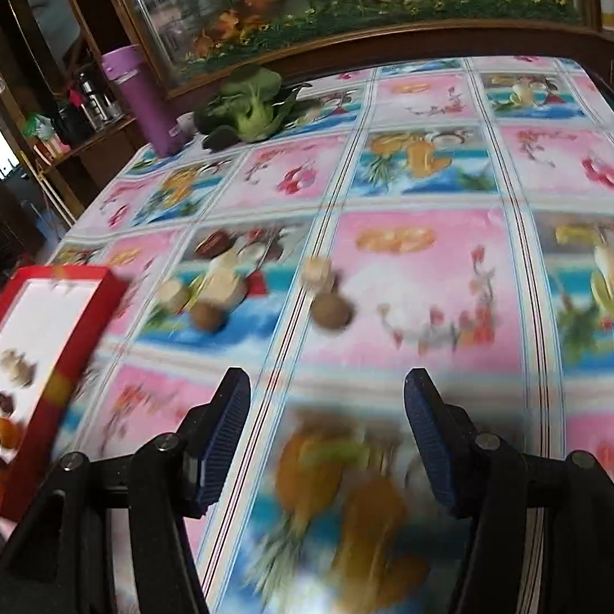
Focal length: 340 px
Where the brown round fruit at x=332, y=312 is the reference, is the purple bottle at x=124, y=66 right or left of it in the photo?
=> left
To place the purple bottle at x=124, y=66 at the brown round fruit at x=332, y=312, would a person move it down or up in the picture?
=> down
To get to the purple bottle at x=124, y=66, which way along the depth axis does the brown round fruit at x=332, y=312 move, closer to the camera or farther from it?
=> farther
Is a gripper opening of 0.04 m too small to fit around the brown round fruit at x=332, y=312? Reply YES or NO.
=> NO
